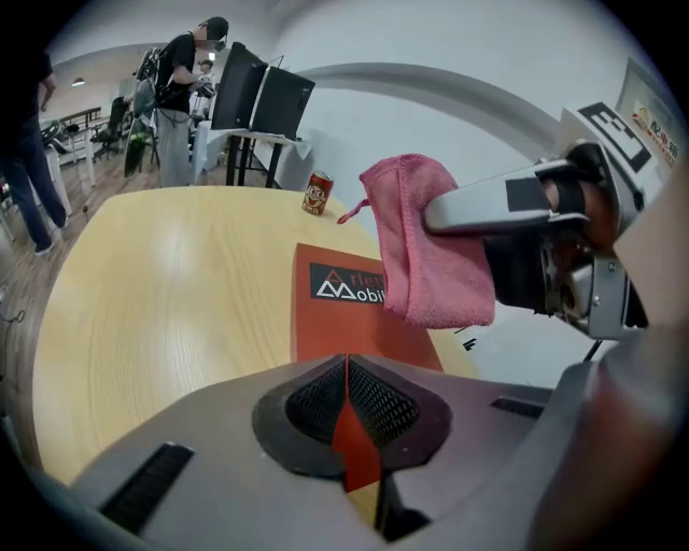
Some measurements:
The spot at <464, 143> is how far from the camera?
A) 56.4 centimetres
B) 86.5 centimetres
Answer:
A
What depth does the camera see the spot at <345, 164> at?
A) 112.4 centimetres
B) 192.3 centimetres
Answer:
A
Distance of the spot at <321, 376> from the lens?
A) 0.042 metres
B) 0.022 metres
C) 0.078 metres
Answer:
C
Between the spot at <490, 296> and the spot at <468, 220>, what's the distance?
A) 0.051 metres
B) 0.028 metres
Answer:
A
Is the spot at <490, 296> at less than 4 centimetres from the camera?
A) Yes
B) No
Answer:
B
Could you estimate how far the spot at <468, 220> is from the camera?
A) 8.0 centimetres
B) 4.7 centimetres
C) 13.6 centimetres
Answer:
A
